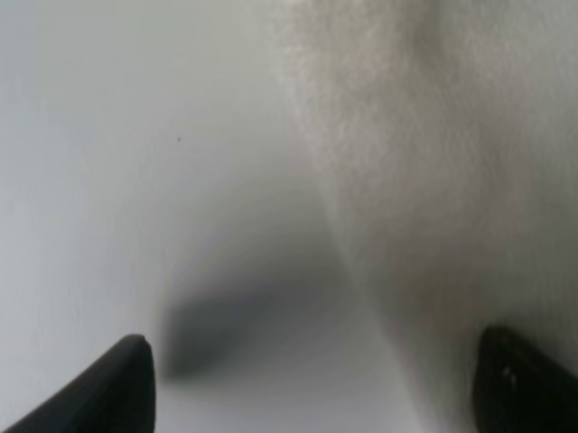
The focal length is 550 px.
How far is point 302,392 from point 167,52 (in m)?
0.085

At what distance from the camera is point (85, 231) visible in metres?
0.125

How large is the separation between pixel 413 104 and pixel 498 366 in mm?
52

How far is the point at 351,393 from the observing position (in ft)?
0.437

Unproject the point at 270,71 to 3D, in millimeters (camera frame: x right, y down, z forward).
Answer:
(-4, -31, 119)

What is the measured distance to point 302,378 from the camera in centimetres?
13.2

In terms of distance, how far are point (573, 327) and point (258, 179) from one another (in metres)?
0.071

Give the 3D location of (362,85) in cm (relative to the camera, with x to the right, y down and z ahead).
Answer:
(1.5, -2.5, 10.8)

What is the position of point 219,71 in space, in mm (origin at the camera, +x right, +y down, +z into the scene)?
(-15, -31, 120)

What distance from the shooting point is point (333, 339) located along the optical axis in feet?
0.429

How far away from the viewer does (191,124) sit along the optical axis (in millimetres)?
122

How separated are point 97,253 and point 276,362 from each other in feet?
0.160

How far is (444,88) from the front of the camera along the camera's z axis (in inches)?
4.15

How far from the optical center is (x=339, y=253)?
127 mm

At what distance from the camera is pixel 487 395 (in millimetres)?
108

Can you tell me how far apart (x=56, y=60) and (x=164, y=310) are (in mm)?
60

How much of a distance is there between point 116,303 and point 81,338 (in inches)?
0.48

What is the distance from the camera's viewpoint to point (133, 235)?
0.125 m
